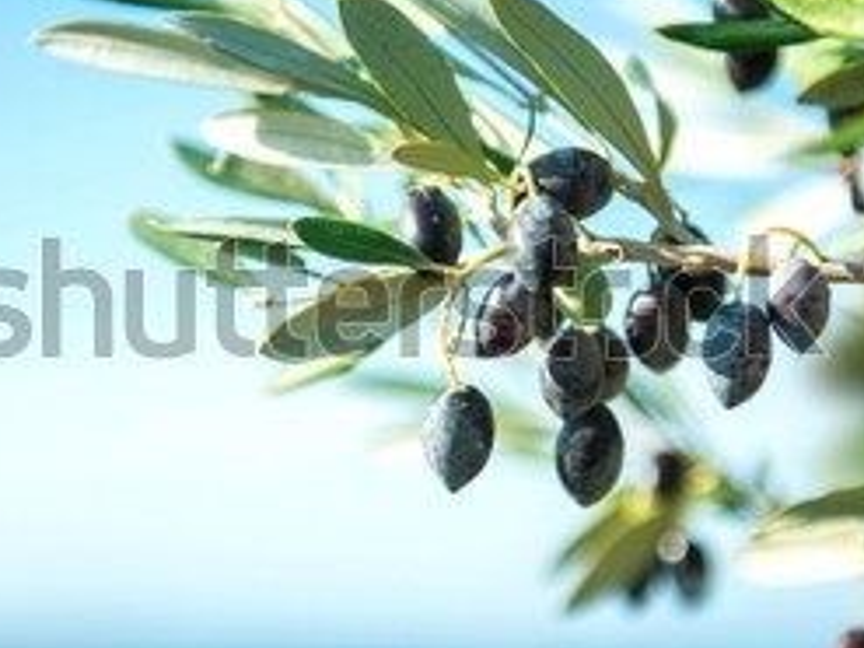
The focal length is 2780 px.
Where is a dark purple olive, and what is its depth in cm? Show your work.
Location: (736, 352)
Opposite edges: (732, 408), (743, 302)
Span in the image = √((743 - 732)² + (408 - 302)²) = 107 px
Actual span ≈ 1.8 cm
Distance = focal length · actual span / span in the image = 2780 · 1.8 / 107 = 46.8 cm
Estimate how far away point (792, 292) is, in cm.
46.1
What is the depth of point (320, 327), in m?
0.491
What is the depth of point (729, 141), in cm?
63.6
